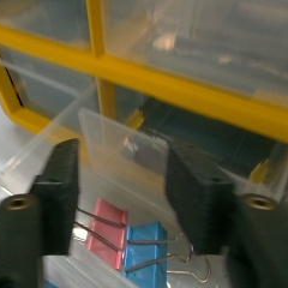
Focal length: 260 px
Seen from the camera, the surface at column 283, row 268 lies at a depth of 5.6cm.
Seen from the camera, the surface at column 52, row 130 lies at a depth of 14.3cm.
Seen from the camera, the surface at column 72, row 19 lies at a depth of 15.5cm.
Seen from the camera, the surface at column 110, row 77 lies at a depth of 16.1cm.
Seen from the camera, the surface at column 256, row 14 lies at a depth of 11.1cm.
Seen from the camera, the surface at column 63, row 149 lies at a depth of 9.1cm.
